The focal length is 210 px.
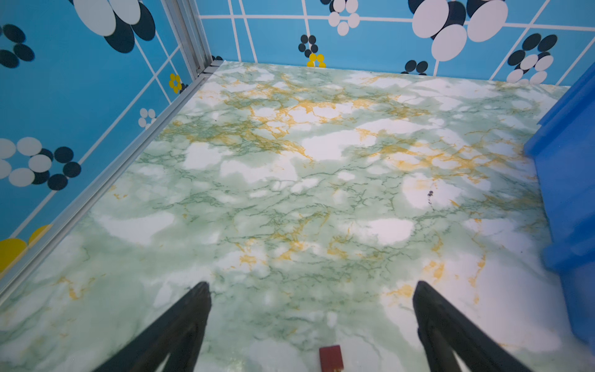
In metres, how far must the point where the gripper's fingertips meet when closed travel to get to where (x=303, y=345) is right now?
0.071

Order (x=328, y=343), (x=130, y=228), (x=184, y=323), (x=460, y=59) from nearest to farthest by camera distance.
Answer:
(x=184, y=323) → (x=328, y=343) → (x=130, y=228) → (x=460, y=59)

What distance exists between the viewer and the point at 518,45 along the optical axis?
0.358 metres

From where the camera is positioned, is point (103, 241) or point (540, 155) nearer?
point (103, 241)

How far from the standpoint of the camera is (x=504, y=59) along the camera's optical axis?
0.374 m

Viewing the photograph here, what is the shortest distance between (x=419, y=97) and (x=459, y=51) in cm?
14.4

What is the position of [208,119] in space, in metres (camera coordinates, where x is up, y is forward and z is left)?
(0.070, 0.288, 0.140)

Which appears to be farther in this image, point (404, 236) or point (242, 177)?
point (242, 177)

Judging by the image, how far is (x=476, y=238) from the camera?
18.4 cm

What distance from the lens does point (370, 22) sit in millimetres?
359

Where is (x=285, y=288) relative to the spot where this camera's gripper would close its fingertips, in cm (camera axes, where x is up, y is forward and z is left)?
(-3.1, 6.5, 1.8)

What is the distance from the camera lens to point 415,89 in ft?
1.125

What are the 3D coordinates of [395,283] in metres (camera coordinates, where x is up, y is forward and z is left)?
(-0.080, 0.161, -0.067)

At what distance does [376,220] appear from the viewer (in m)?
0.195

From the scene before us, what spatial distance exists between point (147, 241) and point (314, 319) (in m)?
0.154

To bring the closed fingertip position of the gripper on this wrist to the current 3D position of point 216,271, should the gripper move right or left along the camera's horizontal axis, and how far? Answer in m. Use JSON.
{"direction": "left", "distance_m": 0.074}

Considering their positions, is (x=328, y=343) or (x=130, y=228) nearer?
(x=328, y=343)

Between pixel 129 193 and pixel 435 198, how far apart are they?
312mm

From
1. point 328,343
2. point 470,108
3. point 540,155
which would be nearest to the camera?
point 328,343

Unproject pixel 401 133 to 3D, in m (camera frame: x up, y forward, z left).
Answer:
(0.048, 0.271, -0.120)

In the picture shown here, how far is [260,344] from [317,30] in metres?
0.422

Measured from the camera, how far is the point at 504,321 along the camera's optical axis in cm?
14.6

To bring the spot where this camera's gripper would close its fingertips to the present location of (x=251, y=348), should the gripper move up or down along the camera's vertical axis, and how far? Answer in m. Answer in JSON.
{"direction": "down", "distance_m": 0.057}

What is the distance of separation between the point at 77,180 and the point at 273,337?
28.4 cm

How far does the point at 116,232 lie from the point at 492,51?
0.588 meters

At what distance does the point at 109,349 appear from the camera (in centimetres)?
13.7

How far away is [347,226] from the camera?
191 millimetres
